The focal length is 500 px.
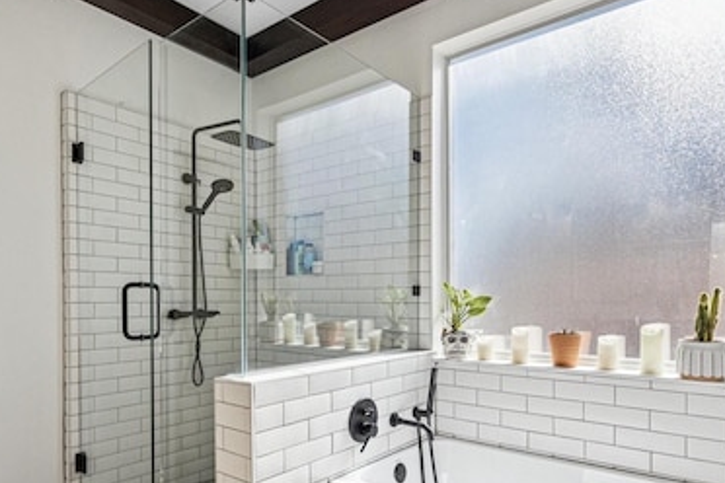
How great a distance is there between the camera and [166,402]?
6.74 feet

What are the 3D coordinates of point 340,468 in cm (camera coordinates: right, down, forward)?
(-8, 85, 176)

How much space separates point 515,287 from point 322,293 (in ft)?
2.99

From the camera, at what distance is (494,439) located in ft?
6.97

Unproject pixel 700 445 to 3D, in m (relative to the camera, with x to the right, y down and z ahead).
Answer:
(1.20, 0.73, 1.65)

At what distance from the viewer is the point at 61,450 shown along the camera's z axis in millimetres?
2390

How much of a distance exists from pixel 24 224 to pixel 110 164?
48cm

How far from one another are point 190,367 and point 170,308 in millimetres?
305

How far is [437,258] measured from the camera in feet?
8.23

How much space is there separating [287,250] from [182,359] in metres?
0.64

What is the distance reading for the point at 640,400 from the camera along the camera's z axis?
1788mm

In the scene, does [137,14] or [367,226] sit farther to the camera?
[137,14]

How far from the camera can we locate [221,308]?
74.4 inches

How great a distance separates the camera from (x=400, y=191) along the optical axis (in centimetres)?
255

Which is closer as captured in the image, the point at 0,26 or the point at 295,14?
the point at 0,26

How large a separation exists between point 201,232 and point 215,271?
18 cm

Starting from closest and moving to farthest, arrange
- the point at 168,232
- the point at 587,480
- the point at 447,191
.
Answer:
the point at 587,480
the point at 168,232
the point at 447,191

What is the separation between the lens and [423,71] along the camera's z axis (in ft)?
8.74

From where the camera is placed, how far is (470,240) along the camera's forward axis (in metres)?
2.50

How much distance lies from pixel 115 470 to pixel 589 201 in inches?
99.1

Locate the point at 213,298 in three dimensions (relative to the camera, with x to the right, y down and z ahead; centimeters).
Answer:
(-58, 24, 195)

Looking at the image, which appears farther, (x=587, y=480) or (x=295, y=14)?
(x=295, y=14)

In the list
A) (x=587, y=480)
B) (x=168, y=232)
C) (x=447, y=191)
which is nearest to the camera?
(x=587, y=480)
